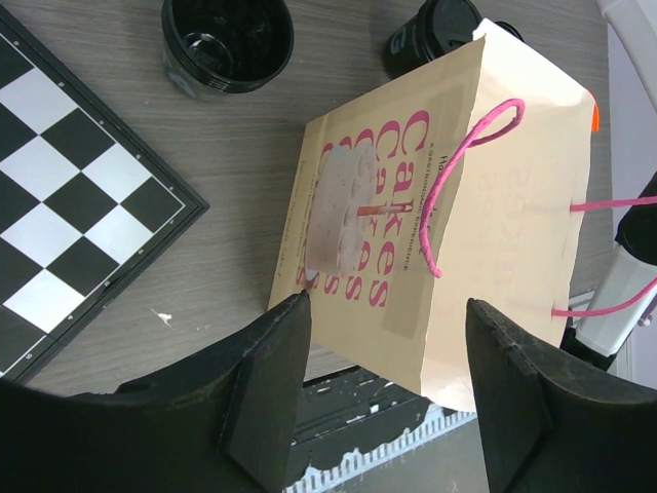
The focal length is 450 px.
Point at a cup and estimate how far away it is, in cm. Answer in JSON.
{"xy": [229, 36], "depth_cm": 38.8}
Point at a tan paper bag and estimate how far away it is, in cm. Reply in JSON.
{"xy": [389, 310], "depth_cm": 27.1}
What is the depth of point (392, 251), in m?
0.282
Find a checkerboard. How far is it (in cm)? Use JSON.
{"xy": [78, 205], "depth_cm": 34.6}
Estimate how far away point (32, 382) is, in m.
0.349
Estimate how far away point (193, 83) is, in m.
0.342
